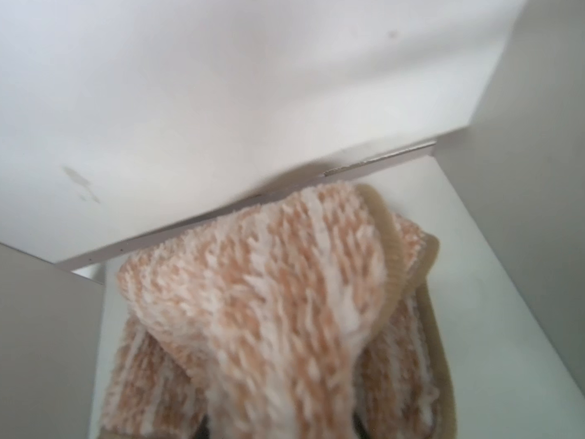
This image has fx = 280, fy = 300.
In this photo, of the surface at (380, 405) and the surface at (342, 387), the one closer to the camera is the surface at (342, 387).
The scene depth at the surface at (322, 280) is 6.2 cm.
Of the surface at (454, 436) and the surface at (302, 302), the camera is closer to the surface at (302, 302).
The surface at (410, 419) sits 9.6 cm from the camera.
The camera sees the surface at (216, 396) at a depth of 5.9 cm.
